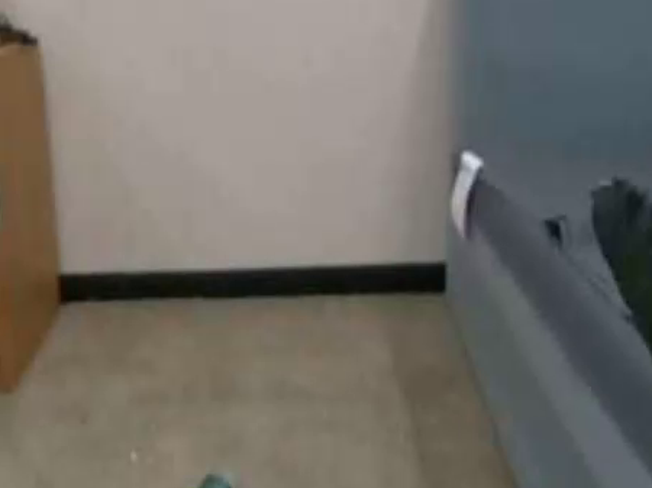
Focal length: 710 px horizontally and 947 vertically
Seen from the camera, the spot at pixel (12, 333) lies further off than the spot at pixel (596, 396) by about 0.5 m.
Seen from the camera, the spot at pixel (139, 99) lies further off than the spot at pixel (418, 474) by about 0.4 m.
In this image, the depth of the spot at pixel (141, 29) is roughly 1.4 m.
